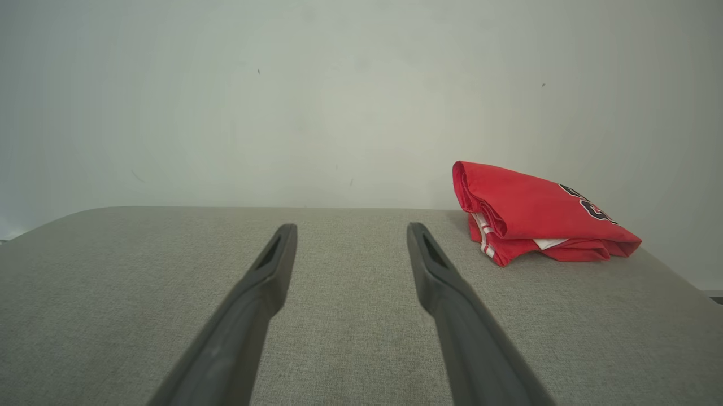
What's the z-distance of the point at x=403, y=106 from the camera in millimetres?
551 mm.

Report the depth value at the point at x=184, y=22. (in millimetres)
541 mm.

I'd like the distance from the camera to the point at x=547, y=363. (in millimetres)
206 mm.

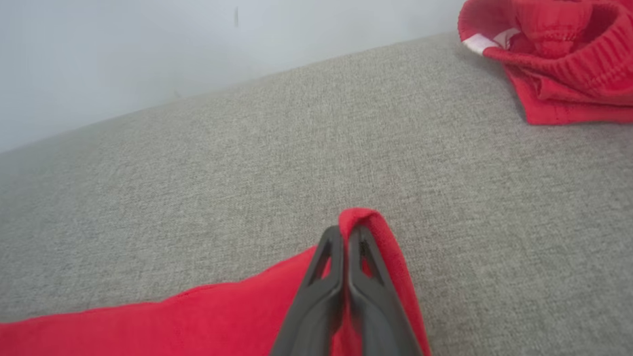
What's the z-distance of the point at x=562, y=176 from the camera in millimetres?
120 mm.

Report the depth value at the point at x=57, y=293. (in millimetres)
129 mm.

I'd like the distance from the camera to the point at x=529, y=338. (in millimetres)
85 mm.

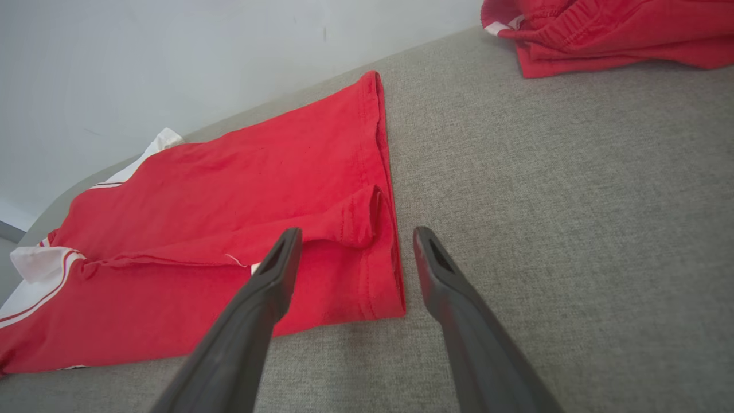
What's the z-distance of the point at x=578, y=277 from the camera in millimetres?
114 mm.

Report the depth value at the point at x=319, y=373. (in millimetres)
127 mm.

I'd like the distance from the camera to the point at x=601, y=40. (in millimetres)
153 mm.

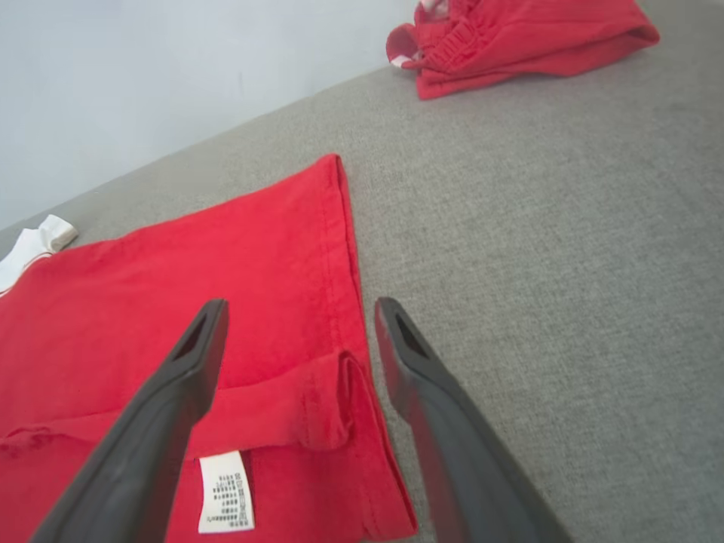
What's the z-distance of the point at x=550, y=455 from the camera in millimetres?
138 mm.

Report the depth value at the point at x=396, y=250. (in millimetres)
204 mm.

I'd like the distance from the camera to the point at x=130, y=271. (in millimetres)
250 mm.

